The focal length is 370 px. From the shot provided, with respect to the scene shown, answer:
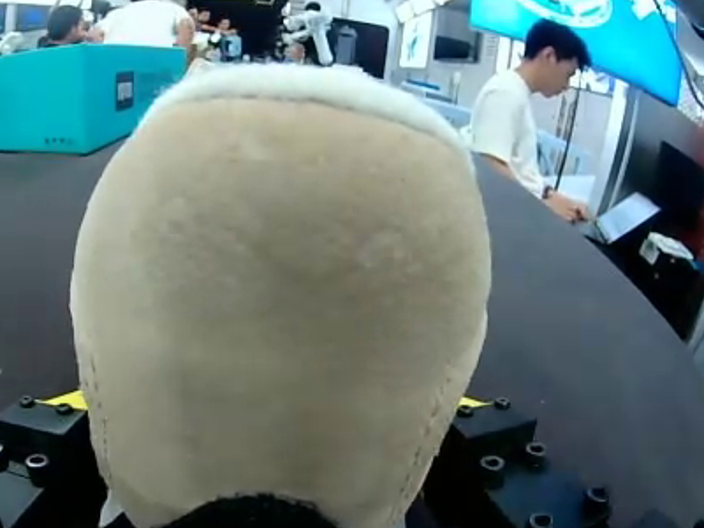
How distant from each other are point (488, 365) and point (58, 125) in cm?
49.3

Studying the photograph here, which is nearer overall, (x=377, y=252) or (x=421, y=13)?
(x=377, y=252)

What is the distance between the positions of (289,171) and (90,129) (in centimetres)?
44.7

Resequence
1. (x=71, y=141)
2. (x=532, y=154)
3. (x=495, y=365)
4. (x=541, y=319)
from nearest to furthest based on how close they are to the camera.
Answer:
1. (x=495, y=365)
2. (x=541, y=319)
3. (x=71, y=141)
4. (x=532, y=154)

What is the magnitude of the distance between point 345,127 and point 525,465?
76mm

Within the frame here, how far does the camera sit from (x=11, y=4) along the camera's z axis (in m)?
2.662

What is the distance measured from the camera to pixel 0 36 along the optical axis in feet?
9.134

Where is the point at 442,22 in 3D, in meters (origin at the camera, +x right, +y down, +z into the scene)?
(1.599, -3.593, 4.735)

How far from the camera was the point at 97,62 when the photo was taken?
0.319 m

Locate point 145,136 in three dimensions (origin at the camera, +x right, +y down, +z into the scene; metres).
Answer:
(-0.028, -0.018, 0.044)

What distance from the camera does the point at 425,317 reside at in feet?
0.175

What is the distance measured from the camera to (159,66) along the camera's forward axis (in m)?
0.491

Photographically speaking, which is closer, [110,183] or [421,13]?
[110,183]

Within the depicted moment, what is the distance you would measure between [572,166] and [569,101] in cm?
118.4

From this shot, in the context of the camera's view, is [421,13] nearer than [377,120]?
No

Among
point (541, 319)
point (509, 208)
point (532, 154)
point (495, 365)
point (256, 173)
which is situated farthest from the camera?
point (532, 154)

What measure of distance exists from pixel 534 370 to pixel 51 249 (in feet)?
1.004

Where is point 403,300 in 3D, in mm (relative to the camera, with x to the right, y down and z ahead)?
(7, 5, 52)

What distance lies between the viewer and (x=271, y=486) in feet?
0.166

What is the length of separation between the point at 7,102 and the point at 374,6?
19.777ft

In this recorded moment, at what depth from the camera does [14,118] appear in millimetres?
302

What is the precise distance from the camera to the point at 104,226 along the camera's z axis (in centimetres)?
4.4

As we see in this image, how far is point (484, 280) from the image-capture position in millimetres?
58
